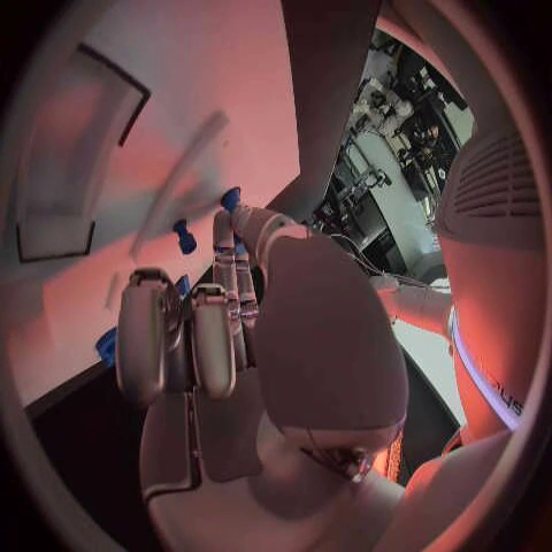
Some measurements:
[request] Give me the range from the camera to the surface at 202,169. I need it in centimetres.
[reply] 8.7 cm.
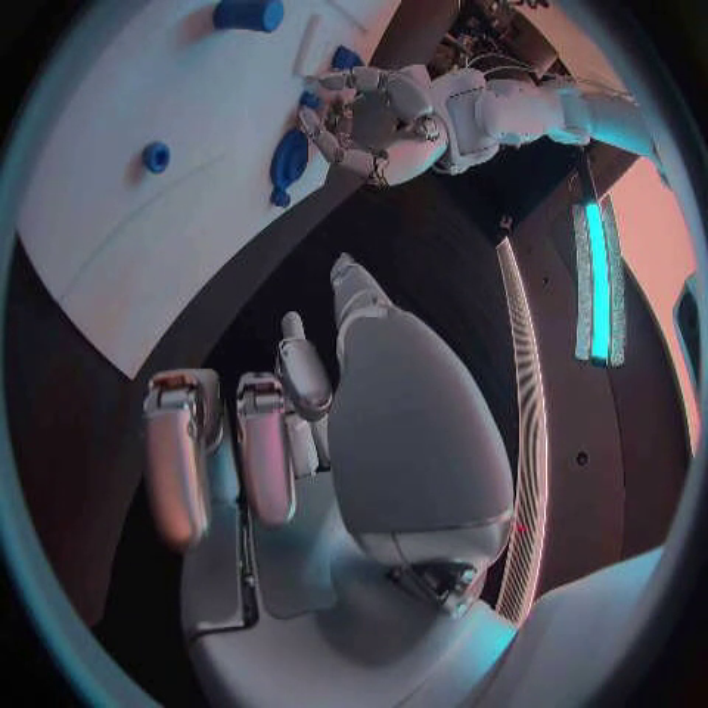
[request] Give me the range from the camera to the surface at 311,174. I need it in centimetres.
[reply] 27.7 cm.
